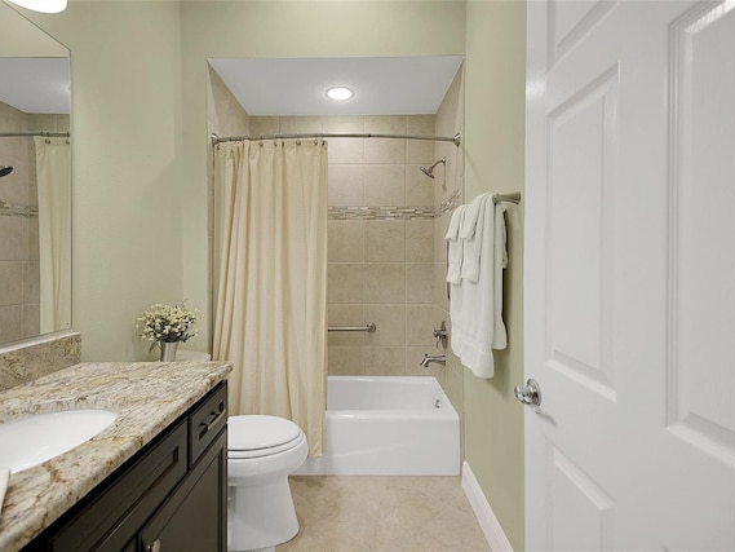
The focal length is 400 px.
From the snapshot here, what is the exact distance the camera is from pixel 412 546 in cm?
175

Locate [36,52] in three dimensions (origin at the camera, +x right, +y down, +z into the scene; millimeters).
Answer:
(-1082, -732, 1327)

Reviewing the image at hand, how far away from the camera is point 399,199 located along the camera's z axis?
3.07 m

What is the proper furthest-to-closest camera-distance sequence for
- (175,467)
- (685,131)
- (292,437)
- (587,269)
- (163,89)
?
(163,89) → (292,437) → (175,467) → (587,269) → (685,131)

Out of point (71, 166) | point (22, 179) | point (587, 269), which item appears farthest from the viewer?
point (71, 166)

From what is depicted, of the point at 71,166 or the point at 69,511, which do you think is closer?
the point at 69,511

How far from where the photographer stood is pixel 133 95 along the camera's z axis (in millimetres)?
1824

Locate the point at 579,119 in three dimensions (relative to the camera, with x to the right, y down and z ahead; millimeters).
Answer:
(424, -313, 806)

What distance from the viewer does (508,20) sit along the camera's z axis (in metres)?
1.60

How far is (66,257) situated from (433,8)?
221 cm

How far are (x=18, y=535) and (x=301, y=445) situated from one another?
4.36 ft

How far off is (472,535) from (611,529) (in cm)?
131

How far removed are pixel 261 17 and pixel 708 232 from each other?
249 centimetres

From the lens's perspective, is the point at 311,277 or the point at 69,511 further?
the point at 311,277

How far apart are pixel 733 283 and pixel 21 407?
1.40m

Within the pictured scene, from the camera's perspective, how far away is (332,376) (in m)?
3.06

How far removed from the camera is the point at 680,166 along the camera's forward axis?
570mm

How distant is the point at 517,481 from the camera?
1492mm

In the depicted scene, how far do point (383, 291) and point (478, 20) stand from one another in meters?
1.82

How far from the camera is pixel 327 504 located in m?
2.04

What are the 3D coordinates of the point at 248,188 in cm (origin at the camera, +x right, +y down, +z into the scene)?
(-67, -50, 229)

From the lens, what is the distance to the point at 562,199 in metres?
0.87

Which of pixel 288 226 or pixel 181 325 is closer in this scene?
pixel 181 325
